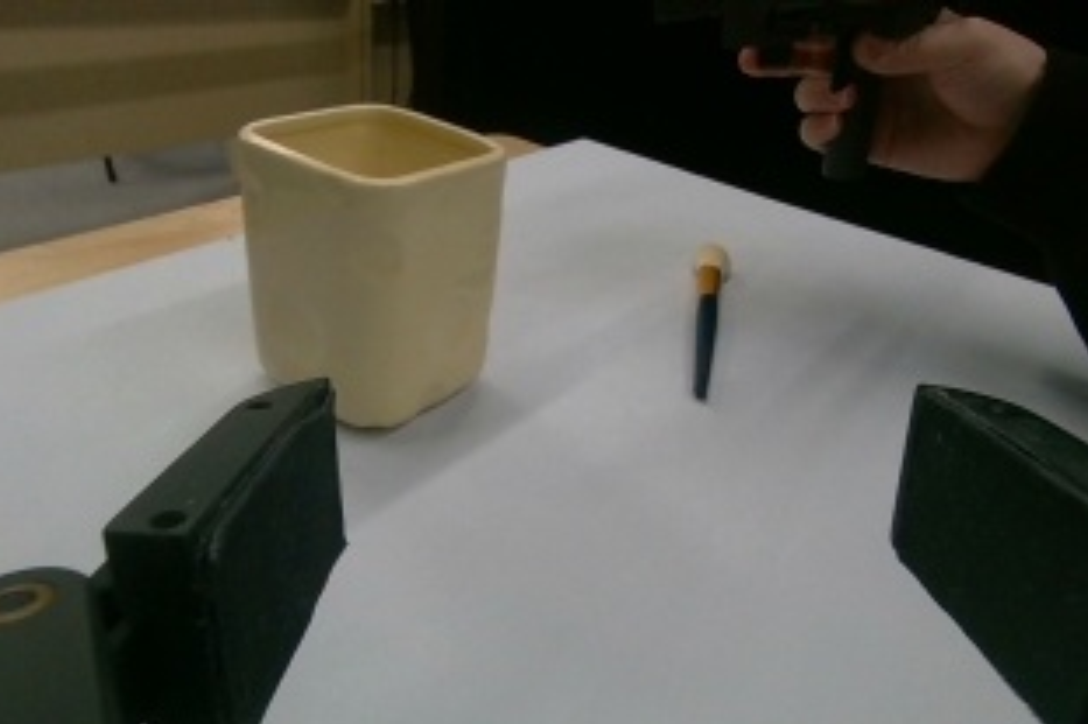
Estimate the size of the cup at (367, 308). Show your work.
Physical size ~ 14.0 cm
Edge pixels: (367, 106), (367, 424)
Apparent size = 424 - 106 = 318 px
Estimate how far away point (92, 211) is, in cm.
204.7
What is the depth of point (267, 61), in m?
1.720
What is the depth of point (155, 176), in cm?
230.3
